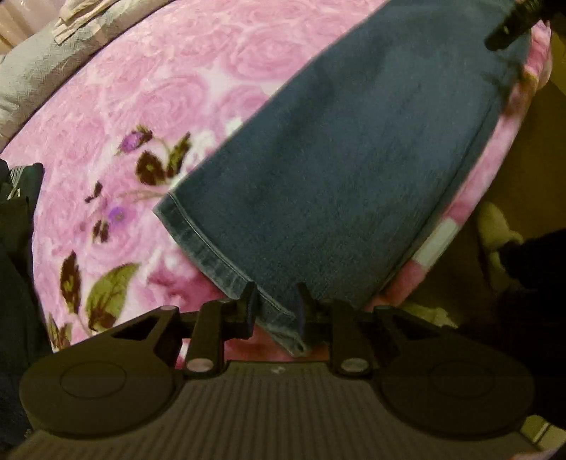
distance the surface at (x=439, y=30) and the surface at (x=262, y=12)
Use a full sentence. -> The distance of the surface at (x=439, y=30) from the surface at (x=262, y=12) is about 23.1cm.
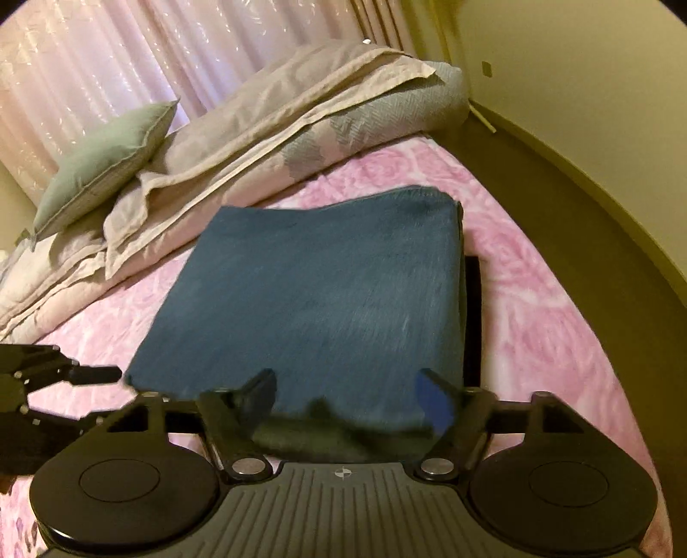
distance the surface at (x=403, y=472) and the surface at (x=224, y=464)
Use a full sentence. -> The distance of the surface at (x=403, y=472) from the surface at (x=224, y=464) is about 3.6cm.
